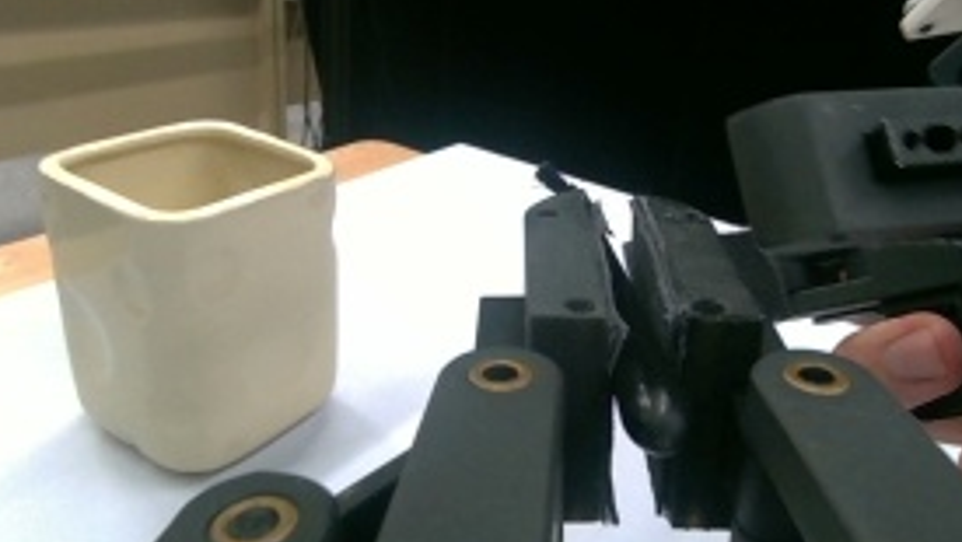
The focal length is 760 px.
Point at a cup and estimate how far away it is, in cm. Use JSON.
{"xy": [176, 260], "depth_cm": 23.6}
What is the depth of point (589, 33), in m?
1.070
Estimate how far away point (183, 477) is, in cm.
28.0
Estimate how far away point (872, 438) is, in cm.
6.5
